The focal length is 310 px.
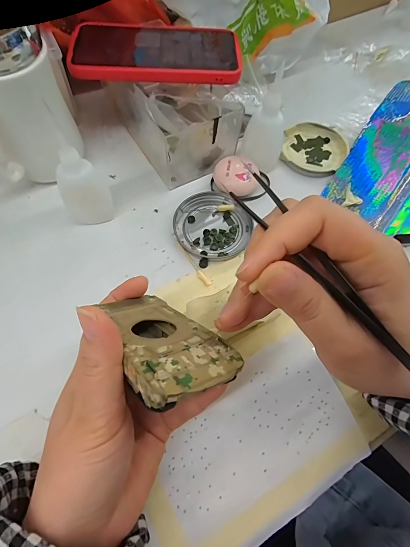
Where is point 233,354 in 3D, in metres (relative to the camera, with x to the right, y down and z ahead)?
(0.014, 0.040, 0.154)

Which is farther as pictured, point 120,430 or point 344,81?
point 344,81

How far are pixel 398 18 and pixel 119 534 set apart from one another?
759 millimetres

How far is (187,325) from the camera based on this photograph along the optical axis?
0.177 meters

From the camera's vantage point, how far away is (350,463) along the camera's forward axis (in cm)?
23.7

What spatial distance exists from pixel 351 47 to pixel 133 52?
0.365 m

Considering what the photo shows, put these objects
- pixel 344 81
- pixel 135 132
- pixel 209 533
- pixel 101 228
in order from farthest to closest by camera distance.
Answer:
pixel 344 81
pixel 135 132
pixel 101 228
pixel 209 533

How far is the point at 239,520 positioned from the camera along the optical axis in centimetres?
21.5

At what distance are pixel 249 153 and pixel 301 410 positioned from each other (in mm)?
263

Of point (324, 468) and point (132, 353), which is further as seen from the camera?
point (324, 468)

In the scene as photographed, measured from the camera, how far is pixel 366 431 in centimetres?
24.3

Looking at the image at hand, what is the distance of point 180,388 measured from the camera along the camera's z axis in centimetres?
12.8

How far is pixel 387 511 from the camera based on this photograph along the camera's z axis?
35.5 cm

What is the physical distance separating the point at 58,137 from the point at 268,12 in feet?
0.943

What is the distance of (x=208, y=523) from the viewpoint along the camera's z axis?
213 mm

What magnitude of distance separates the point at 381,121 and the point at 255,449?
370 mm

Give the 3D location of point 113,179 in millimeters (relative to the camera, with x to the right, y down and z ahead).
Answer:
(-101, -103, 341)

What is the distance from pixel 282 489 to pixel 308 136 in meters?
0.370

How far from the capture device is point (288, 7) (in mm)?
337

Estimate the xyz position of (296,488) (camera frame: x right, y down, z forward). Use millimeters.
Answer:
(67, 156, 226)

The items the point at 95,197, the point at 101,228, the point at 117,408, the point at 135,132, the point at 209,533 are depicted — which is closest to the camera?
the point at 117,408

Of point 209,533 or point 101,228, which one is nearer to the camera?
point 209,533

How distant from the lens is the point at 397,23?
1.703ft
